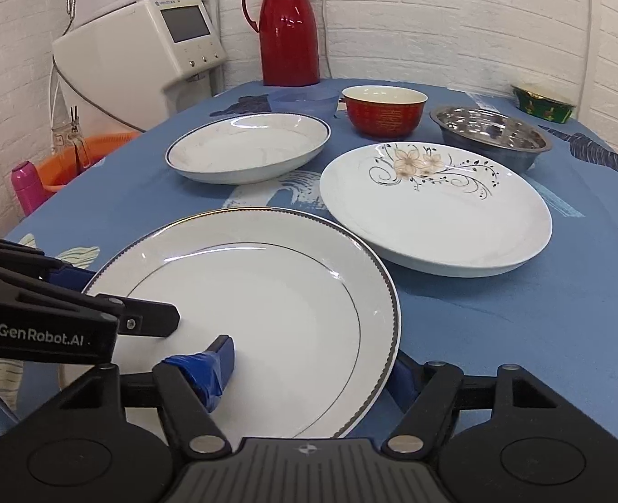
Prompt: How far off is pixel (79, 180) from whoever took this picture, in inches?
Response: Approximately 15.2 in.

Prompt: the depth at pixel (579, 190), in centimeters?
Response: Close to 30.0 cm.

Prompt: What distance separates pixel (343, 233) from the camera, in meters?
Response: 0.198 m or so.

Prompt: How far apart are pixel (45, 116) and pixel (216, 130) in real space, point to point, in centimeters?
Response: Approximately 82.8 cm.

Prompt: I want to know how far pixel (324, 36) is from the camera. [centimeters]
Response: 72.3 cm or so.

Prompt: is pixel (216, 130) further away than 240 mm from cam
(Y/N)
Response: Y

